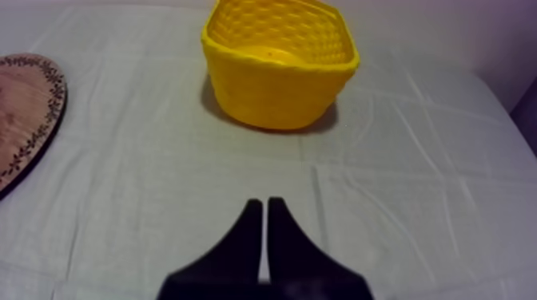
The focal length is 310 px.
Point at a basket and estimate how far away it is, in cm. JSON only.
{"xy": [278, 64], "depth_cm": 28.9}
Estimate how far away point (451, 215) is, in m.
0.35
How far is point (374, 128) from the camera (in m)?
0.42
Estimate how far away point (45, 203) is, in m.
0.24
